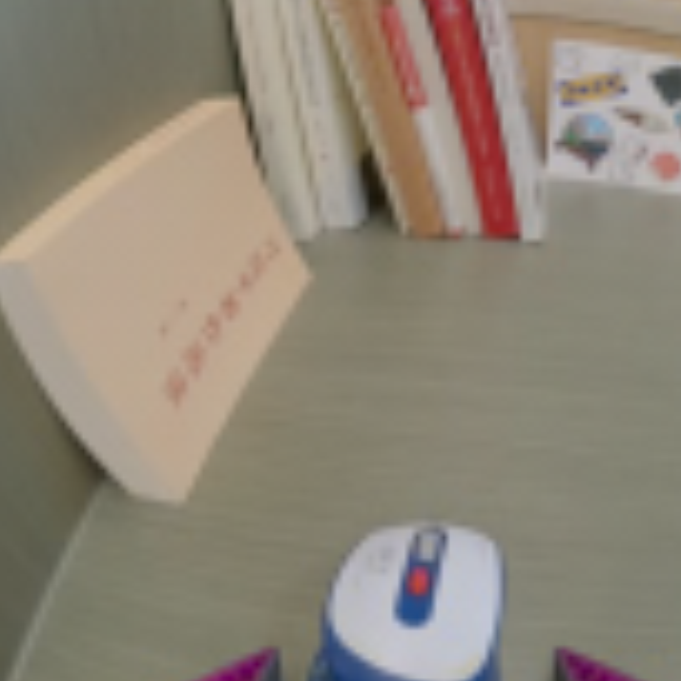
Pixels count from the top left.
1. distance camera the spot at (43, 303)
I'd estimate 0.219 meters.
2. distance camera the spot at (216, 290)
I'd estimate 0.336 meters.
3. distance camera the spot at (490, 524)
I'd estimate 0.250 meters.
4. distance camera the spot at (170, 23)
I'd estimate 0.316 meters.
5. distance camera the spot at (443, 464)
I'd estimate 0.283 meters.
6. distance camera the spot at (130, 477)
I'd estimate 0.283 meters.
